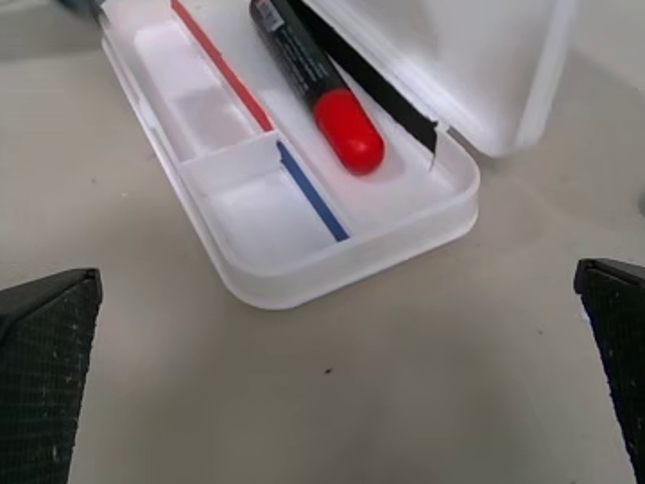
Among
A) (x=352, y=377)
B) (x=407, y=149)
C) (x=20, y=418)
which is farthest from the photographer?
(x=407, y=149)

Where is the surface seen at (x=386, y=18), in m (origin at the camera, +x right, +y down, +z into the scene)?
(0.025, -0.087, 0.278)

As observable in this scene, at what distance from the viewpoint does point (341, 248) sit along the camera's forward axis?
21.0 centimetres

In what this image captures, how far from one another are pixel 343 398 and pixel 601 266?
103 millimetres

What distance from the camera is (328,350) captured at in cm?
20.3

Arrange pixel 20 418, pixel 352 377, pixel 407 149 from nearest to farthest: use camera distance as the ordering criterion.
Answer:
pixel 20 418, pixel 352 377, pixel 407 149

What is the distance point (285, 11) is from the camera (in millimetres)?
303

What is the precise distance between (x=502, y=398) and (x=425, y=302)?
3.8cm

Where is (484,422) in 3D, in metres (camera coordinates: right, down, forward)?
(0.041, 0.046, 0.183)

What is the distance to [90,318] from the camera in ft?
0.323

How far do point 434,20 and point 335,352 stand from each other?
0.123m

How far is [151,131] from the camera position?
0.912ft

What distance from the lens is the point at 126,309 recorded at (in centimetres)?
22.0

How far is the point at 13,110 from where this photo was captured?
1.004ft

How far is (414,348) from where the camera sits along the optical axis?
201 mm

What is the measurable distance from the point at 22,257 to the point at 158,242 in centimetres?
4.8

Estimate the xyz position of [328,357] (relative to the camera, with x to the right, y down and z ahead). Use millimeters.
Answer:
(2, 32, 202)

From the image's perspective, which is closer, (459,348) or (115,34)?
(459,348)

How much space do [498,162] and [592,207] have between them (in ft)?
0.118

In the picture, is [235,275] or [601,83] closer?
[235,275]

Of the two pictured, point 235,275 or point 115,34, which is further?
point 115,34

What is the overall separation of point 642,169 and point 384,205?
0.294ft

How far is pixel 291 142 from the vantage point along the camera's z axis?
26.9 cm
